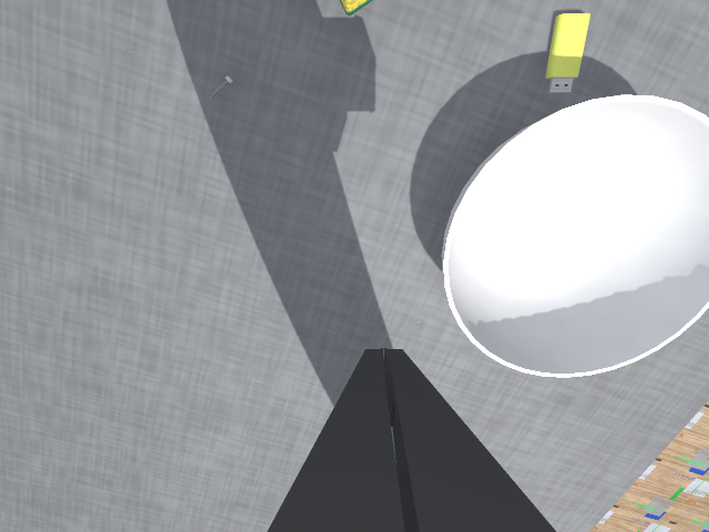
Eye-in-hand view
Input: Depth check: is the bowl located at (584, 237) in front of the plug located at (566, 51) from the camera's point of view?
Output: no
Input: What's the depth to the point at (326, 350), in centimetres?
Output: 31.4 centimetres
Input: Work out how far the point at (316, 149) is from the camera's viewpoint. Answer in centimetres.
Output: 25.2 centimetres
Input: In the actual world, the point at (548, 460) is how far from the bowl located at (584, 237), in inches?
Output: 9.8 inches
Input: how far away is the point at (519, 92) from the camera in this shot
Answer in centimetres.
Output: 23.6 centimetres
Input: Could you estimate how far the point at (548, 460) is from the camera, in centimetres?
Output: 35.4 centimetres
